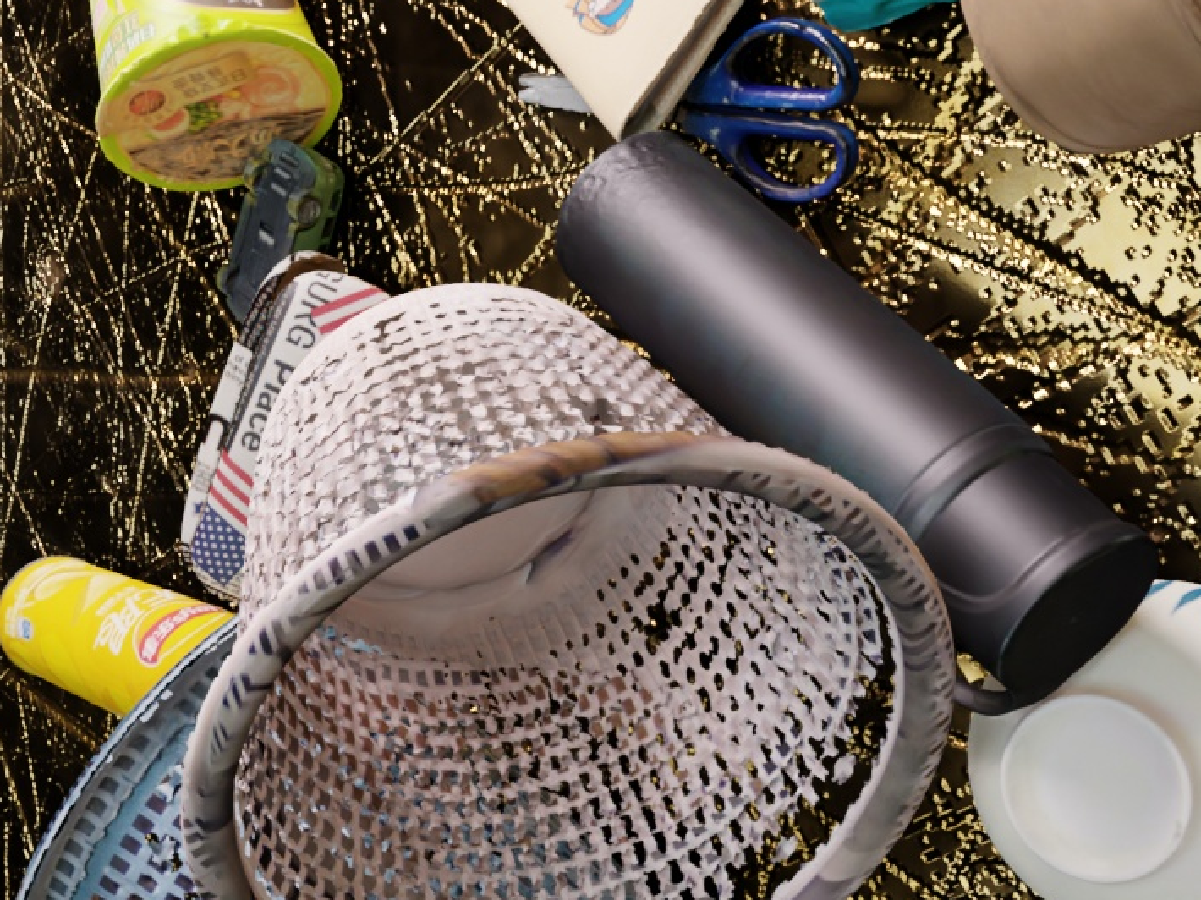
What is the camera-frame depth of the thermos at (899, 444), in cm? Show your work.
Edges: (596, 160), (1093, 657)
Real span parallel to the image plane ≈ 23.7 cm
Span in the image = √((1093 - 596)² + (657 - 160)²) = 703 px
Focal length ≈ 1550 px
Depth = focal length × real span / span in the image = 1550 × 23.7 / 703 = 52.3 cm
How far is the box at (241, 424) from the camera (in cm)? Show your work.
Edges: (344, 272), (194, 571)
Real span parallel to the image plane ≈ 15.4 cm
Span in the image = √((344 - 194)² + (571 - 272)²) = 335 px
Depth = focal length × real span / span in the image = 1550 × 15.4 / 335 = 71.3 cm
